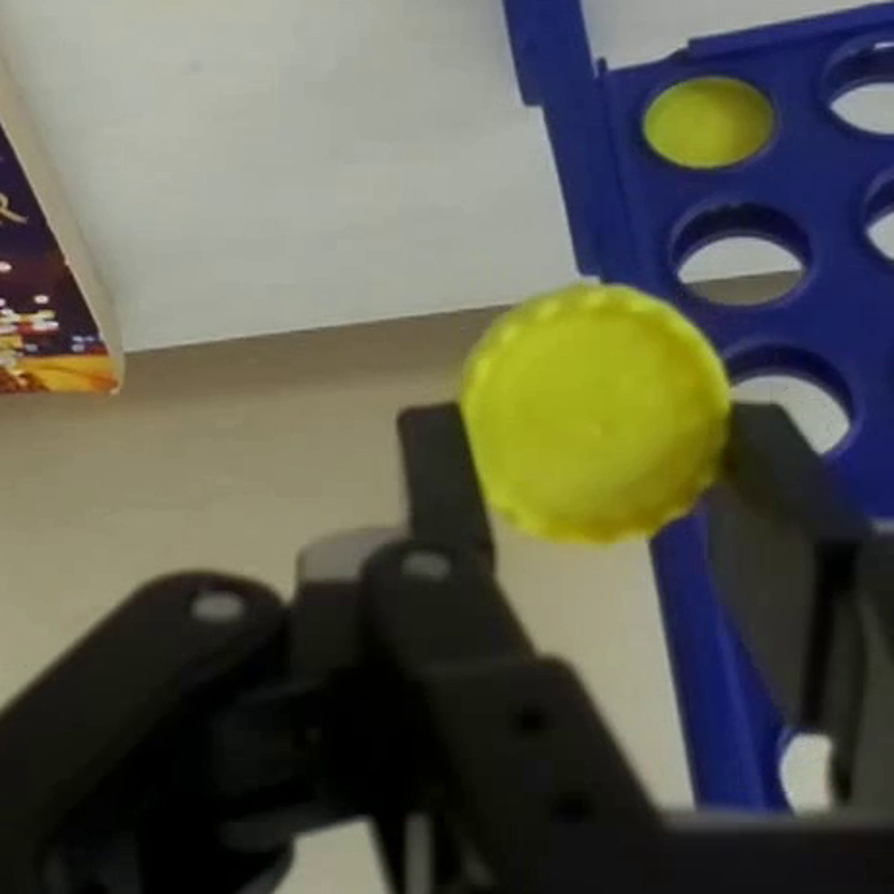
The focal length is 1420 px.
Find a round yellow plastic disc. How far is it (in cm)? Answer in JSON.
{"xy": [711, 115], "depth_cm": 27.5}
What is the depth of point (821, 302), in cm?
24.3
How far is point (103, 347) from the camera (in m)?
0.399
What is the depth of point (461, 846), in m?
0.090
